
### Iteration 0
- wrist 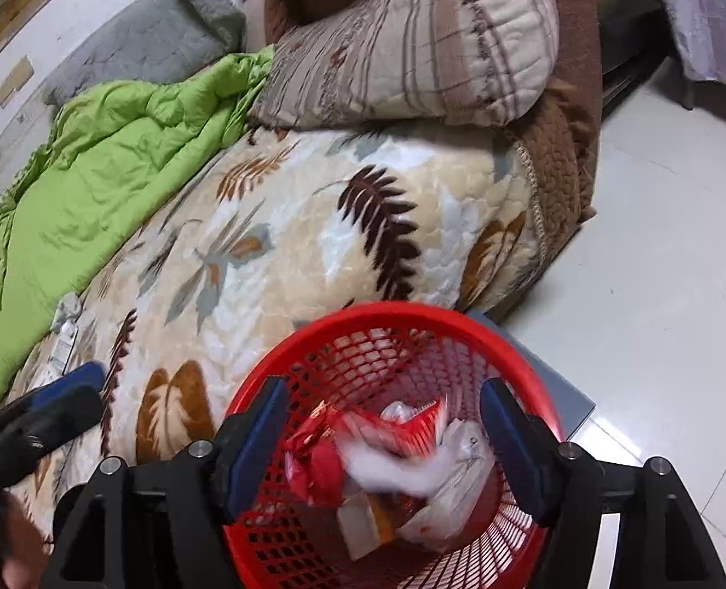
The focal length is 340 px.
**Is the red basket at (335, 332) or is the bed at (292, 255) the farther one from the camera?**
The bed.

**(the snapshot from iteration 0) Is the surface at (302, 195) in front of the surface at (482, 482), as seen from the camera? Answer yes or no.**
No.

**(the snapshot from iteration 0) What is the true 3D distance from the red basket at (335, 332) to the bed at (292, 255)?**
107 mm.


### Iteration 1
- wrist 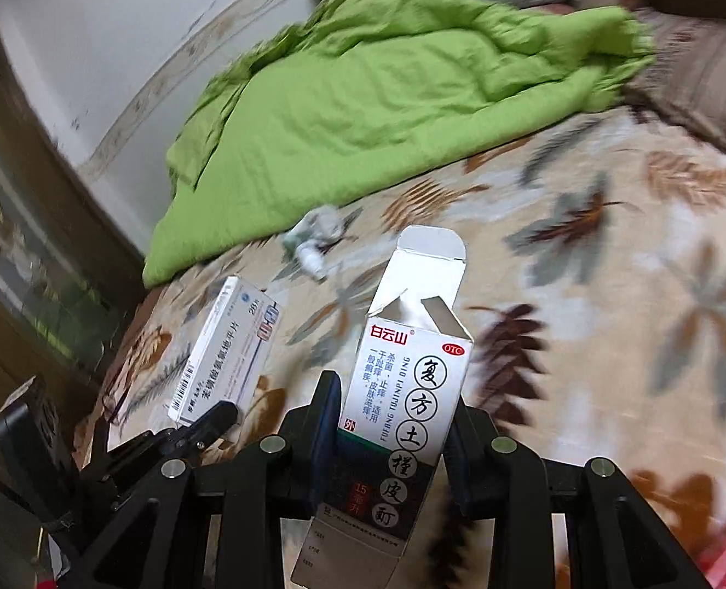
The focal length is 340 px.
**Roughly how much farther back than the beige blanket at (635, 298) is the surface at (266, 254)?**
414 mm.

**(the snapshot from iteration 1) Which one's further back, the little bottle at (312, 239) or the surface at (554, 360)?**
The little bottle at (312, 239).

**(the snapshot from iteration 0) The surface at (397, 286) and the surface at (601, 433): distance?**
472 mm.

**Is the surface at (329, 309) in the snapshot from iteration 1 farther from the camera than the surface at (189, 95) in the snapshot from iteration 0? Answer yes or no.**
No.

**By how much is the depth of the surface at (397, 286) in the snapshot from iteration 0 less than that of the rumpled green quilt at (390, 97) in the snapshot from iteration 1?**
261 mm.

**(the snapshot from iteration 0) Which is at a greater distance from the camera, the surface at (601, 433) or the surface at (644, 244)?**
The surface at (644, 244).

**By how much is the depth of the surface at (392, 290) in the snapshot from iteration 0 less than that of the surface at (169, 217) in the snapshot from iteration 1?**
442 mm.

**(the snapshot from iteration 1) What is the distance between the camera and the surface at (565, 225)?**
283 mm.

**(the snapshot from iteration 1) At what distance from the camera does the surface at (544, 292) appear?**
245 mm.

